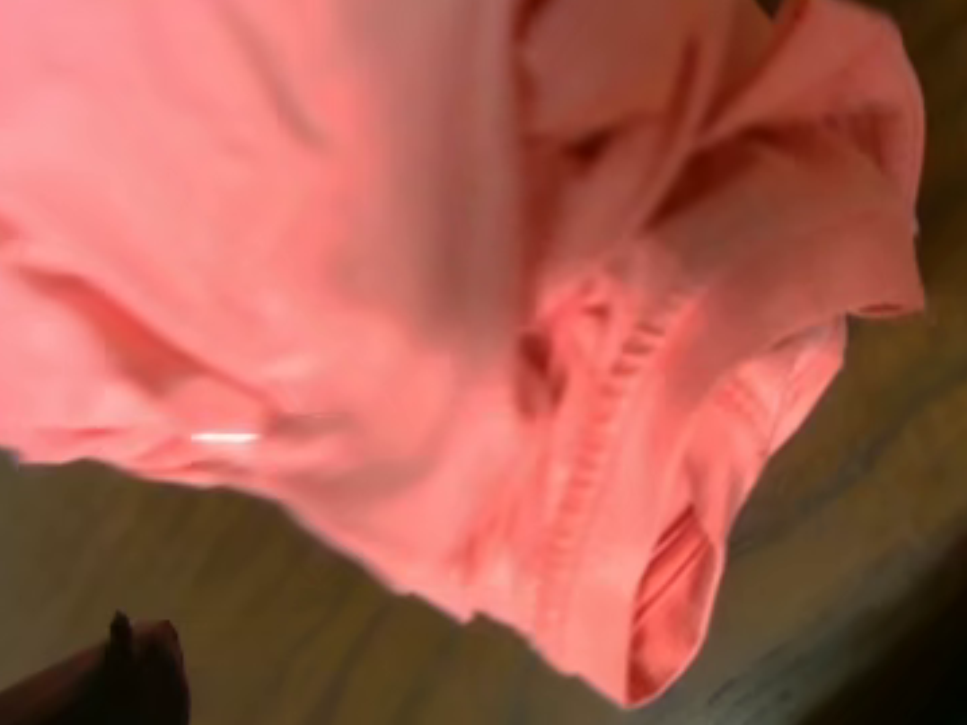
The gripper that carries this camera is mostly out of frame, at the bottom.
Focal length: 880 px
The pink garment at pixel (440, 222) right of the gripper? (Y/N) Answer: N
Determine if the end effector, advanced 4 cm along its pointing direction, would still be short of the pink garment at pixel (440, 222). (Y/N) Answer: Y
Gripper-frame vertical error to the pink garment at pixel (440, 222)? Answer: up 3.1 cm
